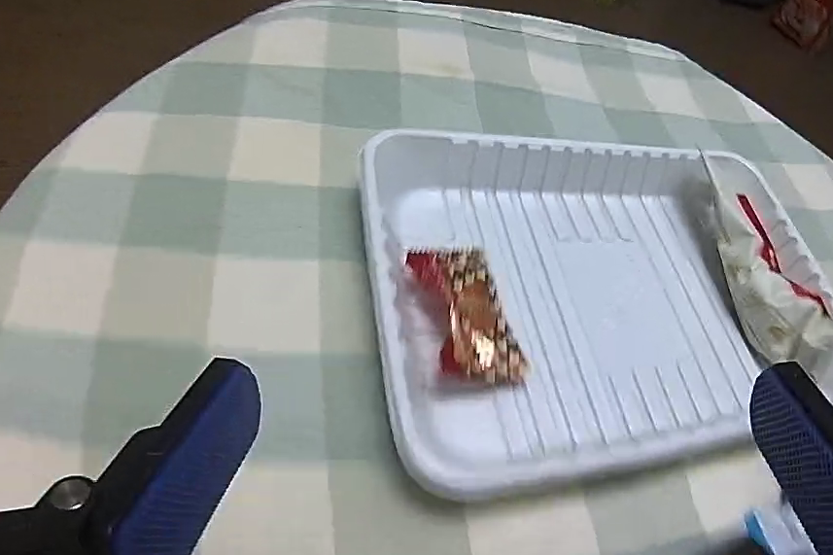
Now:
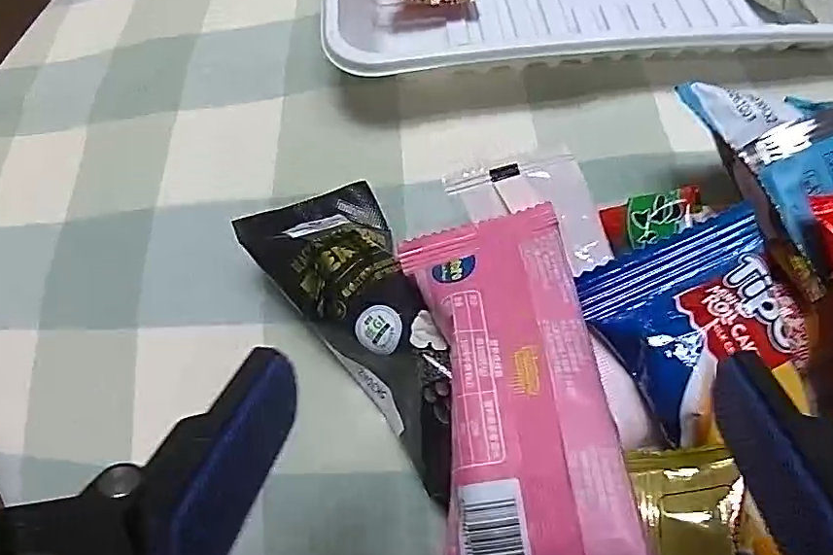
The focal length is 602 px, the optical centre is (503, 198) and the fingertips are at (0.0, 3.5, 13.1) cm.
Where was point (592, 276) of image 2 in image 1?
out of view
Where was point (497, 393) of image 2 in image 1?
out of view
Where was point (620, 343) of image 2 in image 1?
out of view
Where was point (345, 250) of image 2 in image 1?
out of view
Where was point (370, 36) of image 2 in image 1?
[422, 408]
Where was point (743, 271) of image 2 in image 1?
out of view
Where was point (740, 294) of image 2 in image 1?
out of view
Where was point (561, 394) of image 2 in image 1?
out of view
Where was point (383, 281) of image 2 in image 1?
out of view
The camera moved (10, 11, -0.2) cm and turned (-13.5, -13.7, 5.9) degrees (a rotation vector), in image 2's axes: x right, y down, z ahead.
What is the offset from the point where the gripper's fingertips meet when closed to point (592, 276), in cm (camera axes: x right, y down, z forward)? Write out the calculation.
Same point in image 1: out of view, so can't triangulate
Estimated depth ≈ 18.1 cm
Right of the camera = (x - centre x) * depth / focal length = (592 - 503) * 18.1 / 602 = 2.7 cm
Down from the camera = (y - centre y) * depth / focal length = (276 - 198) * 18.1 / 602 = 2.3 cm
From the fingertips = (right, down, depth) - fingertips = (2.7, 2.3, 18.1) - (0.0, 3.5, 13.1) = (2.7, -1.2, 5.0) cm
Between the fingers? no
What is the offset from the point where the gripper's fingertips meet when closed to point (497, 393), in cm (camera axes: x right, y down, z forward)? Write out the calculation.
Same point in image 1: out of view, so can't triangulate
Estimated depth ≈ 14.3 cm
Right of the camera ≈ -0.1 cm
Down from the camera ≈ 4.8 cm
From the fingertips = (right, down, depth) - fingertips = (-0.1, 4.8, 14.3) - (0.0, 3.5, 13.1) = (-0.1, 1.3, 1.2) cm
Between the fingers? maybe
